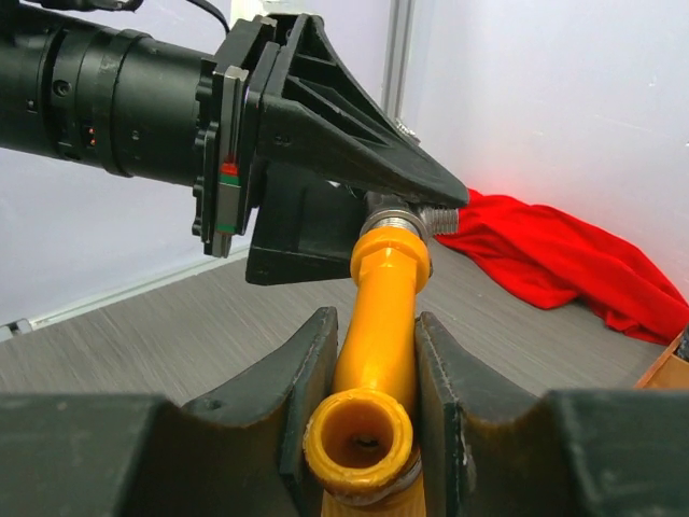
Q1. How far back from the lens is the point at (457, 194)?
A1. 173 millimeters

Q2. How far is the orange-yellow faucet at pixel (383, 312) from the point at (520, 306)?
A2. 550 millimeters

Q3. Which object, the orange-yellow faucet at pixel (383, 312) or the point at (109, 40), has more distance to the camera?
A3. The point at (109, 40)

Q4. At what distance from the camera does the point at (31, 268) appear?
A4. 604 millimeters

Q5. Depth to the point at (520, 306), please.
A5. 623 millimeters

